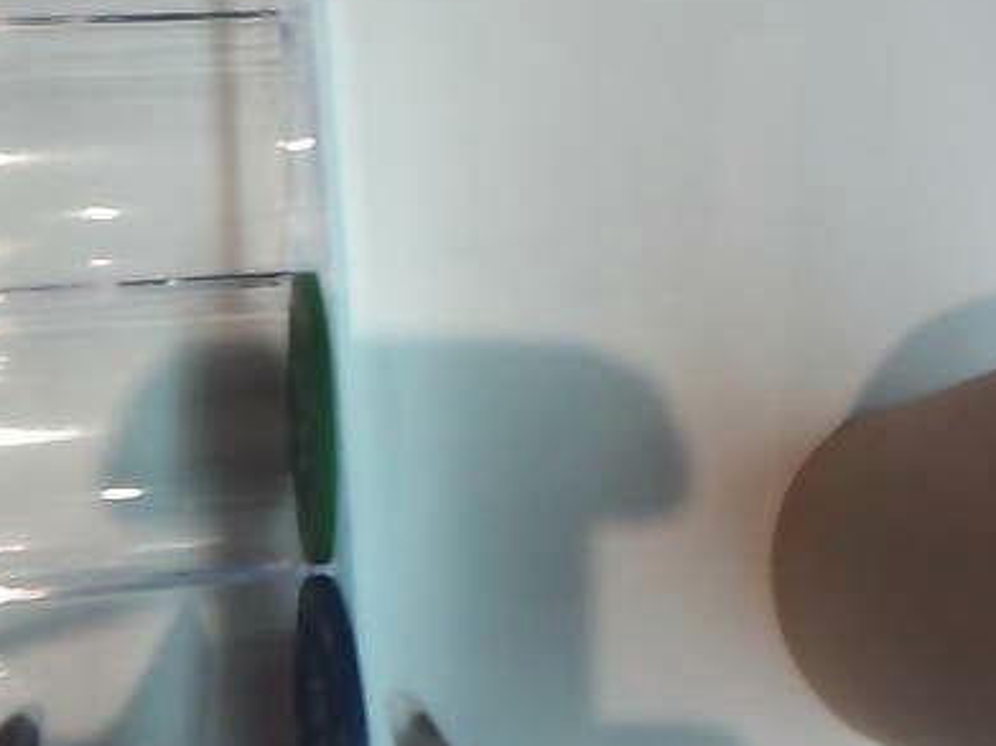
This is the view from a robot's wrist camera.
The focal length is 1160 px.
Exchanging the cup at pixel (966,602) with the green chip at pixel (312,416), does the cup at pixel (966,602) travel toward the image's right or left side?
left
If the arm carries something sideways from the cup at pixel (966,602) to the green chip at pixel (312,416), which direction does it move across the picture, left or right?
left
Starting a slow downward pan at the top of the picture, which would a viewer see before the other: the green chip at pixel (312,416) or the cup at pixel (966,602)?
the green chip
